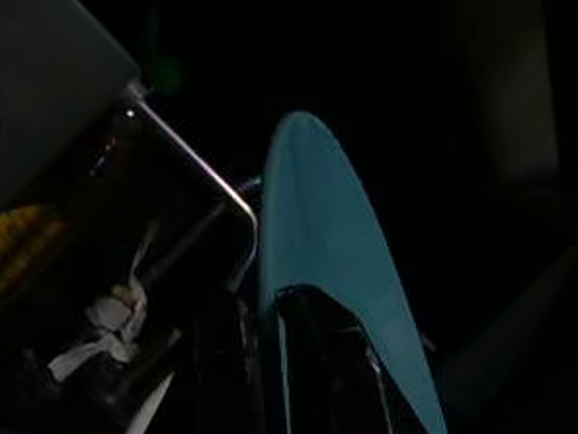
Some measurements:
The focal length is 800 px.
* **the plate at [348, 274] depth:** 9.0 inches
* **distance camera to the spot at [319, 149]:** 8.6 inches
* **farther target (the spot at [151, 75], the spot at [202, 171]):** the spot at [151, 75]
* **which nearer the spot at [268, 268] or the spot at [69, 47]:** the spot at [268, 268]
* **depth reading for the spot at [4, 190]:** 14.1 inches
